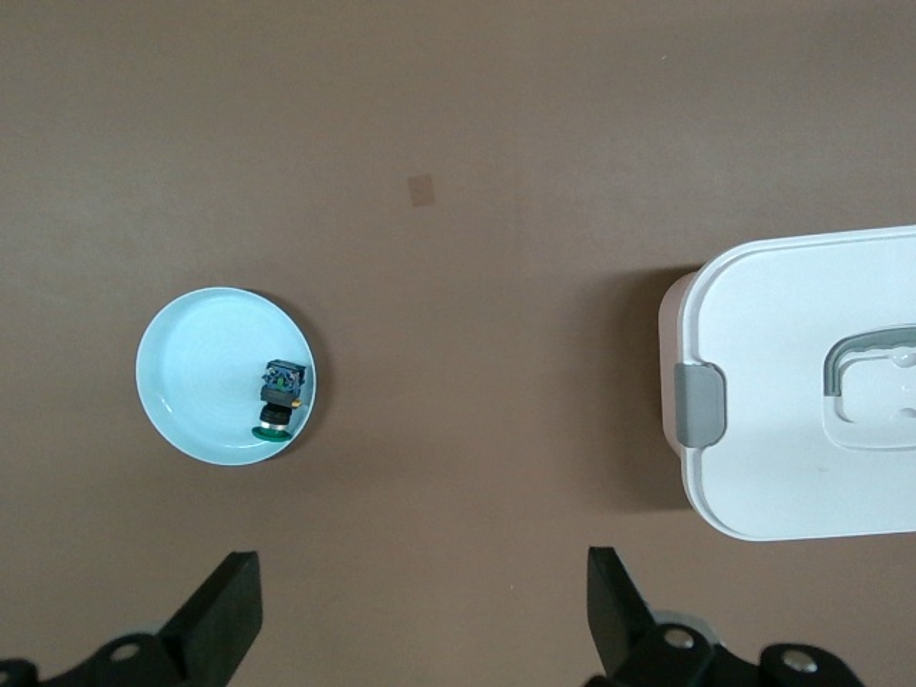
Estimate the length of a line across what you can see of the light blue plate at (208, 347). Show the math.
Real size ≈ 18.4 cm
Opposite edges: (226, 288), (226, 464)
Size in pixels = 464 − 288 = 176 px
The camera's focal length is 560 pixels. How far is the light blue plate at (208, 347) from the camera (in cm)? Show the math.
Distance = focal length × real size / size in pixels = 560 × 18.4 / 176 = 58.5 cm
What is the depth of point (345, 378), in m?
0.58
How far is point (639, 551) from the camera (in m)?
0.60
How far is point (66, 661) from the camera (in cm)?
63.0
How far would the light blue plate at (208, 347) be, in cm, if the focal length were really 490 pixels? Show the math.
Distance = focal length × real size / size in pixels = 490 × 18.4 / 176 = 51.2 cm
